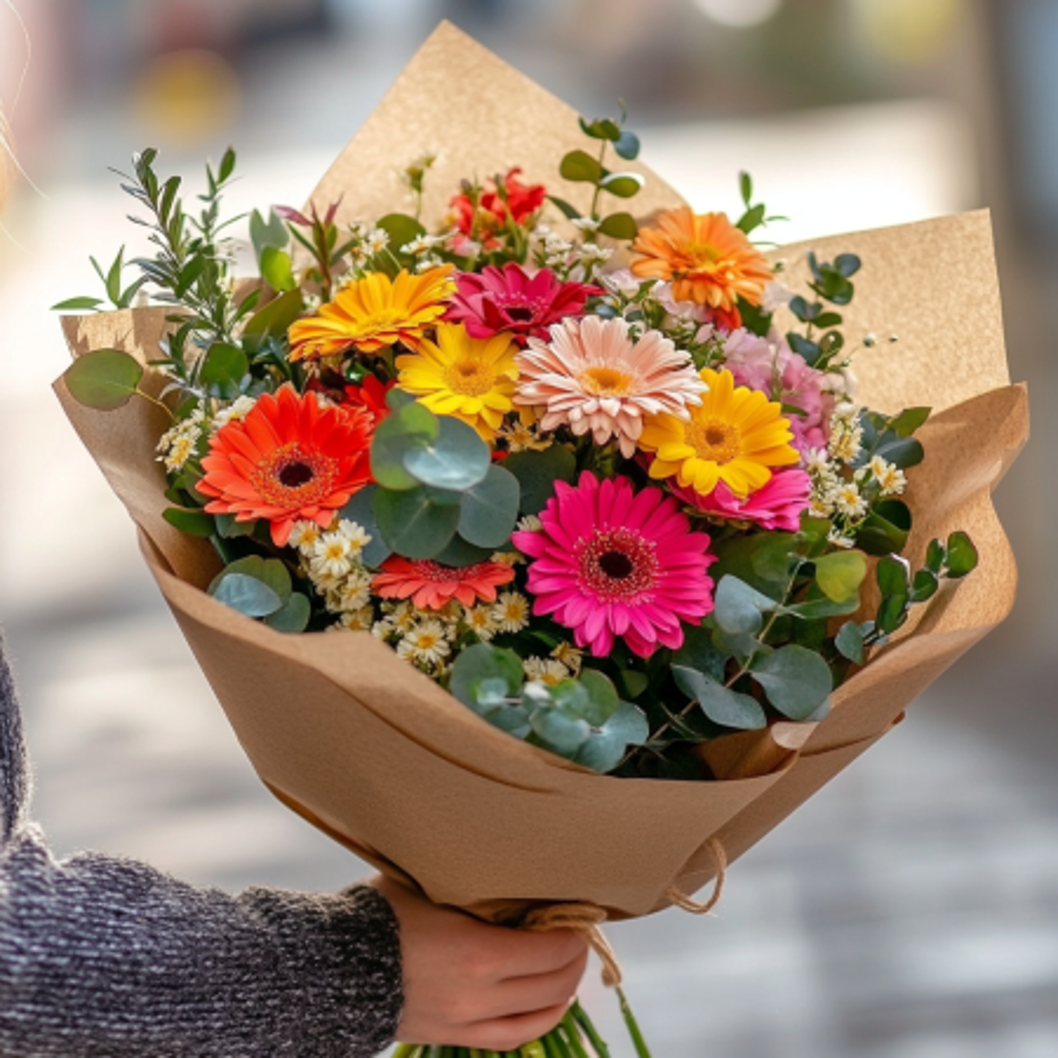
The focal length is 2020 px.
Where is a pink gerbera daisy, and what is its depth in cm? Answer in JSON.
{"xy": [617, 565], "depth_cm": 96.9}
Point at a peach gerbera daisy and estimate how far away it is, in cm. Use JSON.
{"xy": [605, 379], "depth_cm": 98.0}
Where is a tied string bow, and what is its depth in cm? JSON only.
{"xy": [598, 918], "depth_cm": 108.0}
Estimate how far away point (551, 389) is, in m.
0.968
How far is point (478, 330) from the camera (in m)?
0.997
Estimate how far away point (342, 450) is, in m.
0.982
